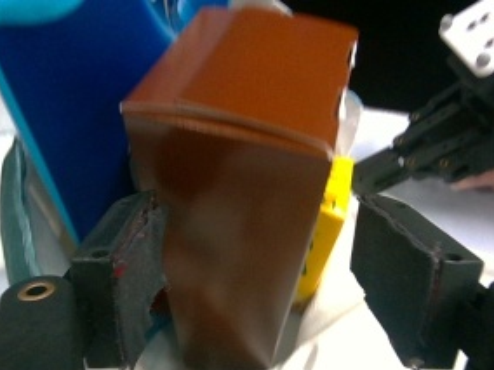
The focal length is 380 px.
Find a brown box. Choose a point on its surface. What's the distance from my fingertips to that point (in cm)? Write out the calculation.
Where the fingertips would meet: pixel (239, 192), depth ≈ 10.8 cm
Brown box: pixel (232, 106), depth ≈ 9.9 cm
Ahead = object depth - fingertip depth = 9.9 - 10.8 = -0.9 cm
Right of the fingertips ≈ -0.2 cm
Down from the fingertips ≈ -2.2 cm
Total distance = sqrt(ahead^2 + right^2 + down^2) = sqrt((-0.9)^2 + (-0.2)^2 + (-2.2)^2) = 2.4 cm
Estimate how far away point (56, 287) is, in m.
0.07
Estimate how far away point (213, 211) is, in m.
0.12
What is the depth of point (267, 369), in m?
0.19
